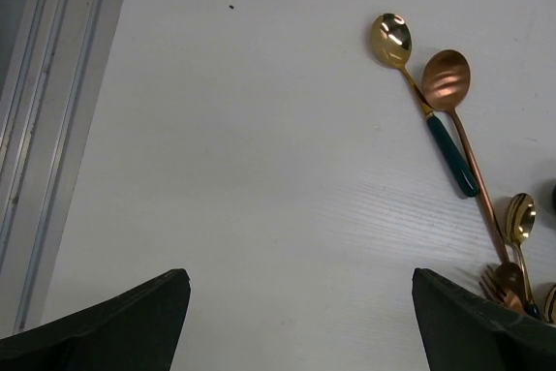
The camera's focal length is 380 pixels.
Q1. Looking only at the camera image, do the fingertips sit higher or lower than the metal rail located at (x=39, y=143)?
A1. lower

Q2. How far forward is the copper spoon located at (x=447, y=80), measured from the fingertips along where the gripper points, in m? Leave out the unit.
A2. 0.23

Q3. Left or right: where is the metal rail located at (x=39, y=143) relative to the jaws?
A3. left

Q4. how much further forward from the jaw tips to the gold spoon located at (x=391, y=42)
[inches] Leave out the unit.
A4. 10

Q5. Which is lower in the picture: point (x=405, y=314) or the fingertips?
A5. point (x=405, y=314)

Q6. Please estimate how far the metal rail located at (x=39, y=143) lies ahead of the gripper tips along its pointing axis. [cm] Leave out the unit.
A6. 19

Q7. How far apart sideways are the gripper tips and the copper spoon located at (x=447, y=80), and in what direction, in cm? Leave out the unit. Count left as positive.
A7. -13

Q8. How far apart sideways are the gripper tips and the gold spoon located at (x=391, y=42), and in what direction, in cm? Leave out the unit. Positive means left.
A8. -8

